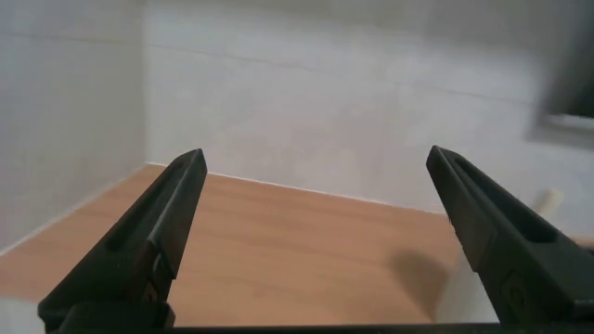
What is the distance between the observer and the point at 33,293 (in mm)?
487

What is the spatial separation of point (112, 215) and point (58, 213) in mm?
112

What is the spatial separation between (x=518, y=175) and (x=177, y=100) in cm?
113.2

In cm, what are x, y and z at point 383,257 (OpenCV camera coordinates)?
(21.9, 21.5, 73.5)

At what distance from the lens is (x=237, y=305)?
524 mm

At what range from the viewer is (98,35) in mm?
728

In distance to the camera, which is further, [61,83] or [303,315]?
[61,83]

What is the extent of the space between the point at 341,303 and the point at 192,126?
2.319 feet

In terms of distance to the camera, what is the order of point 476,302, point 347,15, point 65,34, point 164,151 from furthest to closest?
point 164,151 > point 347,15 > point 65,34 > point 476,302

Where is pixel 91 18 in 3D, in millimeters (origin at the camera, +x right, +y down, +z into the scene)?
(-470, -351, 697)

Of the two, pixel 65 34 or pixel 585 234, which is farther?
pixel 585 234

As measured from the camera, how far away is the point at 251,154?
1.004 meters

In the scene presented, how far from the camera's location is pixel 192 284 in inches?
21.81

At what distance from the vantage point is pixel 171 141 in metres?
1.005

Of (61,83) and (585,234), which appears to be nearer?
(61,83)

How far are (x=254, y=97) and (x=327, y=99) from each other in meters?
0.223

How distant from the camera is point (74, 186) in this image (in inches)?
28.89

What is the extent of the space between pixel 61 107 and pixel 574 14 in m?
1.302

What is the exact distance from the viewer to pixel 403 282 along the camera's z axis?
0.655 meters

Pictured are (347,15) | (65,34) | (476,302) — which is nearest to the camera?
(476,302)

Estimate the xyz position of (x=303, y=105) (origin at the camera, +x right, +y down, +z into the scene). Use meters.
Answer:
(0.030, -0.198, 0.933)

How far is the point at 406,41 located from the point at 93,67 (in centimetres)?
82.1

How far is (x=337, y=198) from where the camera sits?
3.364 feet
